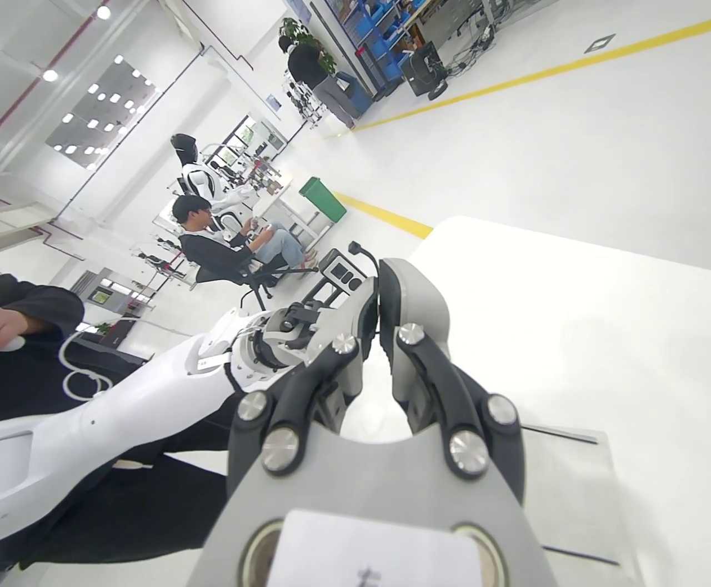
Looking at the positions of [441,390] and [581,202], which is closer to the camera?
[441,390]

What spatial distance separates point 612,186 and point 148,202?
686.8 cm

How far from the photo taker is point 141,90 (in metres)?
4.659

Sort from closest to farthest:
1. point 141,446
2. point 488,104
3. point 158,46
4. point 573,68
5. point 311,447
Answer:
point 311,447, point 141,446, point 573,68, point 488,104, point 158,46

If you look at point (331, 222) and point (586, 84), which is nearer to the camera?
point (586, 84)

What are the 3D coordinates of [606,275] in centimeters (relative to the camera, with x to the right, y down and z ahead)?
(27.5, 0.2, 29.6)

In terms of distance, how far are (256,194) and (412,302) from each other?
2.779 m

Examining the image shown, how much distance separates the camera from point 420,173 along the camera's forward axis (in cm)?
220.4

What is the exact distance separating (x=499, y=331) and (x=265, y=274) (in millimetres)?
2110

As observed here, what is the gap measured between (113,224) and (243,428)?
273.27 inches

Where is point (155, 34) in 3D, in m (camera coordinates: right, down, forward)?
(-4.055, -4.391, 4.491)

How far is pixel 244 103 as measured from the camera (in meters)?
5.346

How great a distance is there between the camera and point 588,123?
52.47 inches

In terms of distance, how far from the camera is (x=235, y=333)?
29.1 centimetres

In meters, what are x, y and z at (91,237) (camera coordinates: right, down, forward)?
(-5.312, -0.695, 4.596)

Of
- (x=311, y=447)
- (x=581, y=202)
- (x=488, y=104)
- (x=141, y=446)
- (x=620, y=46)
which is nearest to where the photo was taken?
(x=311, y=447)

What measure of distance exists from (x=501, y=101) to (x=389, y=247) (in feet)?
4.986

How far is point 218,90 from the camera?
200.68 inches

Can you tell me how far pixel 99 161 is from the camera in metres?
4.675

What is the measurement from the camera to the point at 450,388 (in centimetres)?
7.0

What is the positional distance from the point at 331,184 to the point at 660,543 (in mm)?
3935

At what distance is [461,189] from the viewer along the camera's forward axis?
1713 mm

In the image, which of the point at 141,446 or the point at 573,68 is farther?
the point at 573,68
